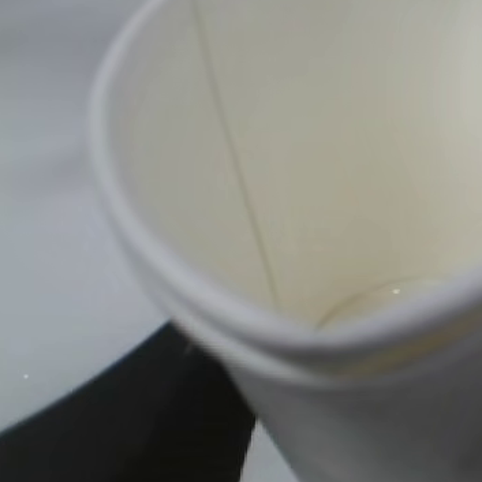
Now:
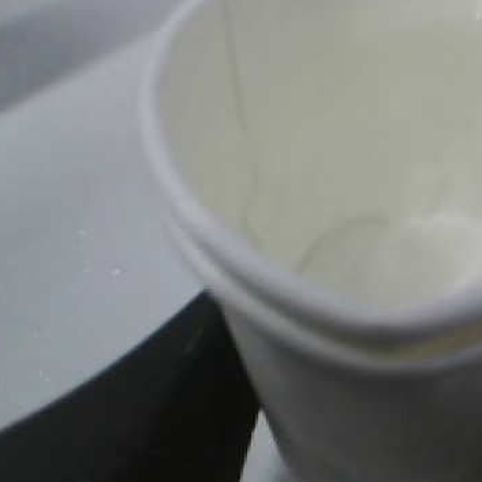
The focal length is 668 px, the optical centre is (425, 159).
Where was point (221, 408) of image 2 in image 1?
on the gripper
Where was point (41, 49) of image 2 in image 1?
hidden
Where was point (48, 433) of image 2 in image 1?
on the gripper
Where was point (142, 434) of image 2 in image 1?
on the gripper
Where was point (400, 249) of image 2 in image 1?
out of view
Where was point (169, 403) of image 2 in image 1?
on the gripper
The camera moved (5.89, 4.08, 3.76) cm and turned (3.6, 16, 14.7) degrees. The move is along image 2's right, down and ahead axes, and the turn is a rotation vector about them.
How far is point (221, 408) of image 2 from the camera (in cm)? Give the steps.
In image 1: it moves with the camera, so can't triangulate
Depth ≈ 9.4 cm
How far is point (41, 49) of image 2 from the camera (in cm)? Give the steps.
In image 1: hidden, so can't triangulate
Depth ≈ 27.0 cm
